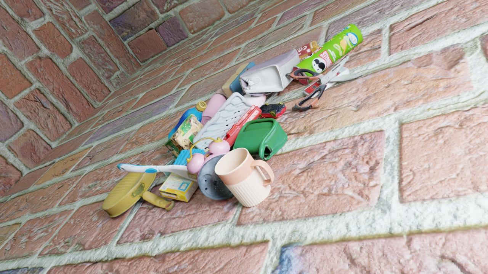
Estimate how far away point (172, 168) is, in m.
0.916
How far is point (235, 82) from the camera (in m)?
1.259
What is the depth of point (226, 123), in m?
0.949
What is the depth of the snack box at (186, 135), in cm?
112.5
